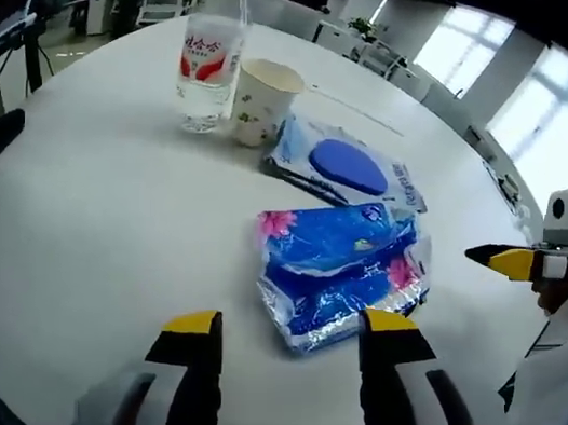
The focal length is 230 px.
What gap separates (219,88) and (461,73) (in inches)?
145.90

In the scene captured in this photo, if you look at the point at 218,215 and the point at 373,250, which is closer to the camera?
the point at 373,250

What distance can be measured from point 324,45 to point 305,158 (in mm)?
3111

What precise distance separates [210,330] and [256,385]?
0.229 ft

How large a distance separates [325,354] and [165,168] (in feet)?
0.671

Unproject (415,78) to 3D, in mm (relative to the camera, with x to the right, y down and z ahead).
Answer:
(1855, -1928, 2445)

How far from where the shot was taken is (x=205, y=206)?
181 mm

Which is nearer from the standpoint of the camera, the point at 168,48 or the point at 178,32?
the point at 168,48

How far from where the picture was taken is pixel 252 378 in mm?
120

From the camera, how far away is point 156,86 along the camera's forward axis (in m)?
0.249

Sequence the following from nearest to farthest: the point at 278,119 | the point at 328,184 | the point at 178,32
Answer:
the point at 278,119
the point at 328,184
the point at 178,32

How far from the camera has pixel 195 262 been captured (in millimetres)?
152

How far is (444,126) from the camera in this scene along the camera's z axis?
86.2 cm

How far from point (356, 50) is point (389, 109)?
9.181 ft

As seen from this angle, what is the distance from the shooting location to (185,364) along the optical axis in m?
0.065

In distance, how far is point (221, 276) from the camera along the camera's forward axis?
15.4cm

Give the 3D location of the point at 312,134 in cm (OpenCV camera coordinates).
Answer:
(3.5, -9.8, 27.4)

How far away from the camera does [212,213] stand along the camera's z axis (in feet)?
0.590

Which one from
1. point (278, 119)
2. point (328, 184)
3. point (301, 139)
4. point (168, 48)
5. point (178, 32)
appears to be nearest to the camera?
point (278, 119)

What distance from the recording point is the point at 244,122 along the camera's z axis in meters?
0.210

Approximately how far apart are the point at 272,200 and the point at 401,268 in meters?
0.130

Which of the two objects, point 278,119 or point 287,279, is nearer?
point 287,279

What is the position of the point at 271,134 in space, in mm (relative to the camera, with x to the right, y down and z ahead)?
(-13, -82, 229)
